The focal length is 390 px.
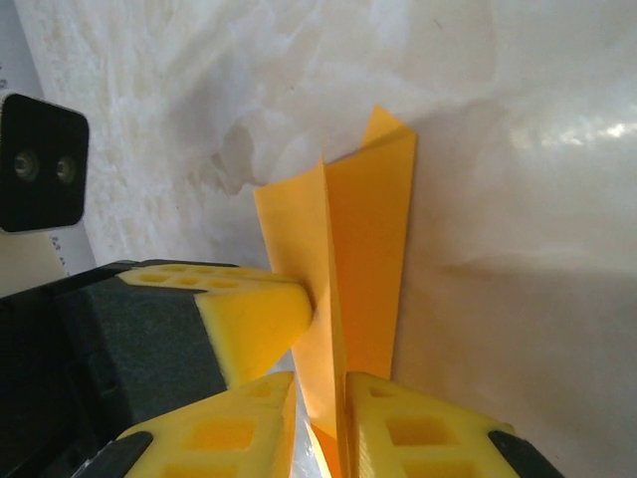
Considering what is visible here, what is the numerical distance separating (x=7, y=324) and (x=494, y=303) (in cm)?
12.7

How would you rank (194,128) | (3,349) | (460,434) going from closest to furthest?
1. (460,434)
2. (3,349)
3. (194,128)

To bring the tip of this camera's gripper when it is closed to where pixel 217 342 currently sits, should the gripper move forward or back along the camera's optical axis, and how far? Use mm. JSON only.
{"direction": "forward", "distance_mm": 21}

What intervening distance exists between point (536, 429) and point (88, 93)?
39.1 cm

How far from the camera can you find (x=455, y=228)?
0.09m

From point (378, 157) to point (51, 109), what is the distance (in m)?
0.11

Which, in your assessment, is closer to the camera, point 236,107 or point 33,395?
point 33,395

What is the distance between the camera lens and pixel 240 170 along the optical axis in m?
0.16

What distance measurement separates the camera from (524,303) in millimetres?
84

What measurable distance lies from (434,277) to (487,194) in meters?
0.03

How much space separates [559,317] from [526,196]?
25 millimetres

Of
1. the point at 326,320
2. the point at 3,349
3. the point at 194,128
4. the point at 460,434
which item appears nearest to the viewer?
the point at 460,434

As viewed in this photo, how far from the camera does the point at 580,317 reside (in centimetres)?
7.5

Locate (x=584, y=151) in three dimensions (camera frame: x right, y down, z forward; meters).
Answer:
(0.046, -0.016, 0.067)

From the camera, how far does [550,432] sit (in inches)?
3.42

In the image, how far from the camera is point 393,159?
0.10m

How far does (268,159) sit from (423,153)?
69mm

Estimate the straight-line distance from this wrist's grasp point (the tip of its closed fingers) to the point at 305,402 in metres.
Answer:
0.09

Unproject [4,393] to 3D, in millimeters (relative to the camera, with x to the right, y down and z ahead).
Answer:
(-82, 39, 101)

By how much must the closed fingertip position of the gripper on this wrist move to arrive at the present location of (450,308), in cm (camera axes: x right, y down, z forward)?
(3.3, -1.9, 0.6)

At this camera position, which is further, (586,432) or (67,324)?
(67,324)

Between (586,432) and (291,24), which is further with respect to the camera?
(291,24)

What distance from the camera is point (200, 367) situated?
11.6cm

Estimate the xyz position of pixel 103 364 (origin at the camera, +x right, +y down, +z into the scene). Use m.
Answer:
(-0.067, 0.038, 0.121)

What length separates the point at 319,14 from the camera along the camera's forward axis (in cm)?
10.6

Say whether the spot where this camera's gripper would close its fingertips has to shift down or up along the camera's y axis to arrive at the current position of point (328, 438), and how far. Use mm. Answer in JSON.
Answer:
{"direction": "down", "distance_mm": 46}

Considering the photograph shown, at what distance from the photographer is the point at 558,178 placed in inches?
2.83
